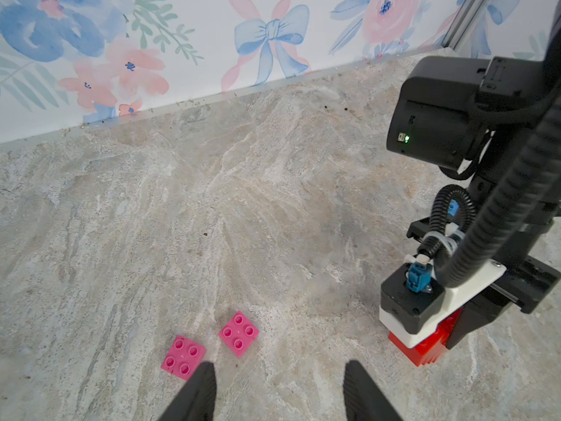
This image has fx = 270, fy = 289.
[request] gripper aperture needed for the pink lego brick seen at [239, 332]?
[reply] roughly 3.1 cm
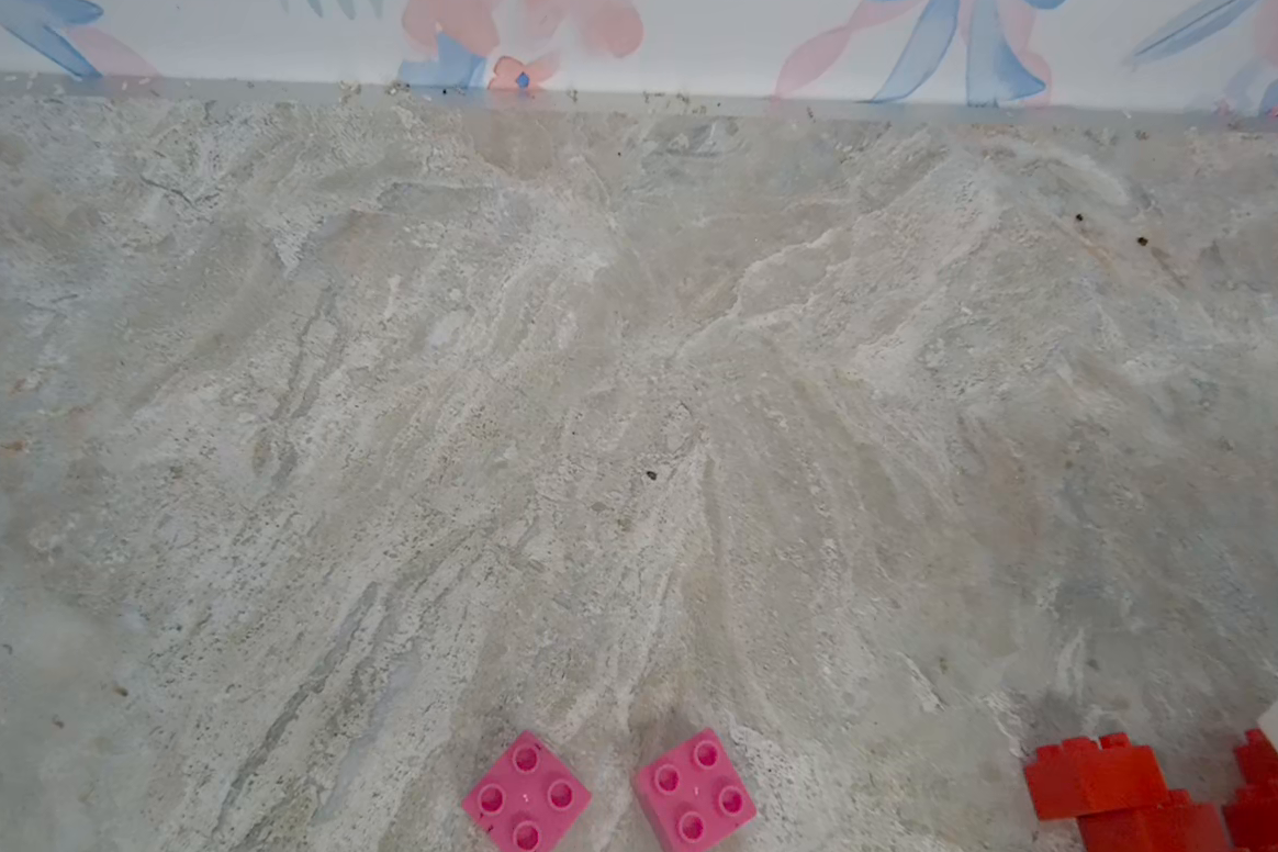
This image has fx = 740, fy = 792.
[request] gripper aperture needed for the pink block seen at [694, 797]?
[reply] roughly 3.4 cm
